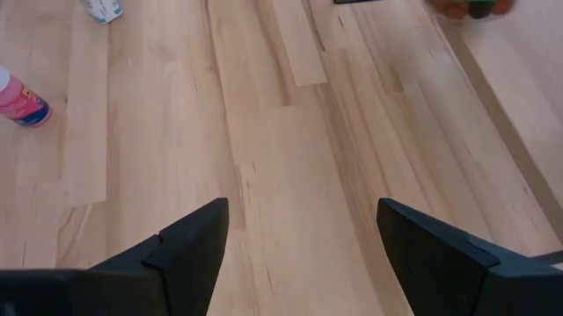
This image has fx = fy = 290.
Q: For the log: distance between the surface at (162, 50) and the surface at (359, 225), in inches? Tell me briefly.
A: That's roughly 12.9 in.
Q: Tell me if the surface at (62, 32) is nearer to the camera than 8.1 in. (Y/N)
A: N
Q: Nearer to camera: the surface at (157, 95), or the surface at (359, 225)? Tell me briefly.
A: Closer: the surface at (359, 225)
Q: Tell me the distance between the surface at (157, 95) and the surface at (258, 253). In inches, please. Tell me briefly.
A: Around 8.8 in.
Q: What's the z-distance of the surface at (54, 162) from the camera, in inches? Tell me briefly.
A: Estimated at 12.2 in.
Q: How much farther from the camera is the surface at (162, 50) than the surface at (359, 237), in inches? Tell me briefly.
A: by 3.1 in
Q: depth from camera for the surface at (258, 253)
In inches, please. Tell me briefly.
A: It's 11.2 in away.
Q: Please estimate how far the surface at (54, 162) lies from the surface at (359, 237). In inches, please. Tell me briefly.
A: Approximately 13.3 in.
